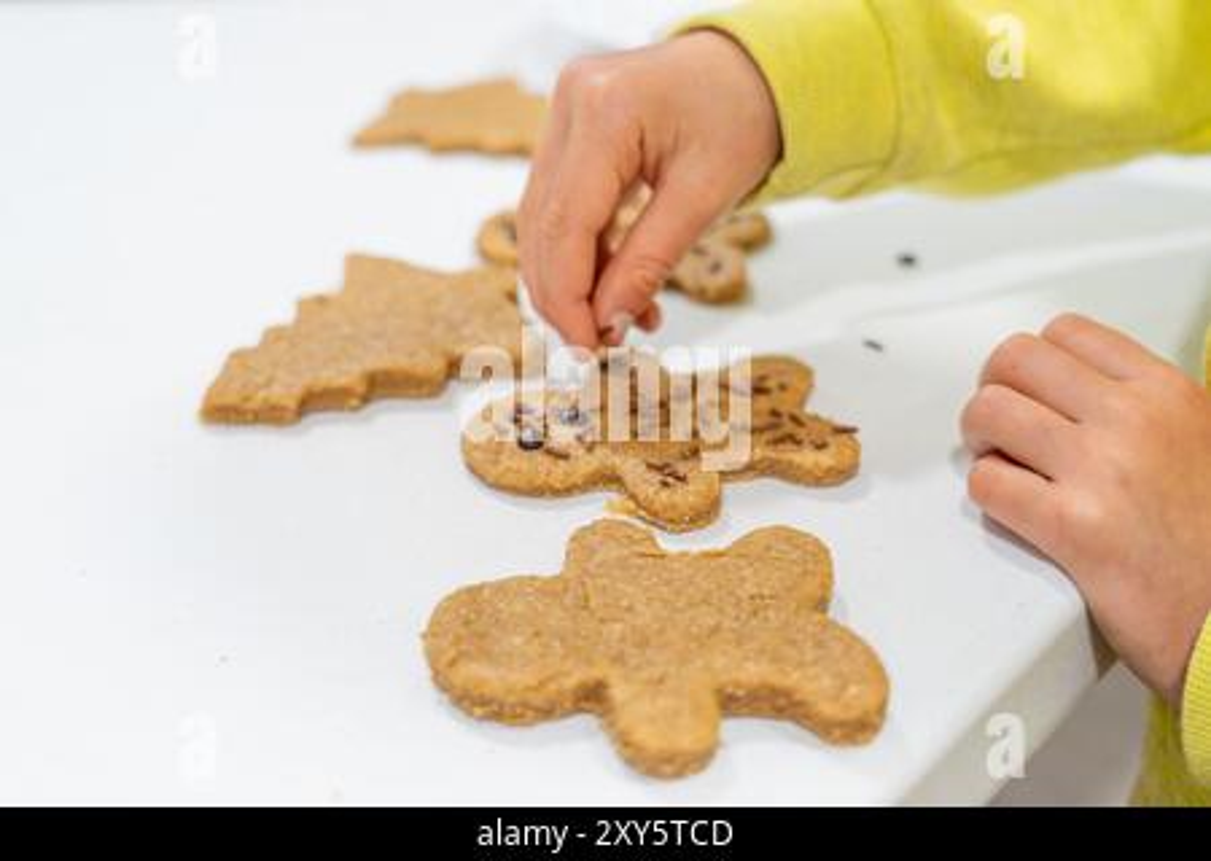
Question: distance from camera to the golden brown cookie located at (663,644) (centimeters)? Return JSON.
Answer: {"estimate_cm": 49.4}

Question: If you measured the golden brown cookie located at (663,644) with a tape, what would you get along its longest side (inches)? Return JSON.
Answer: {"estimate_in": 3.9}

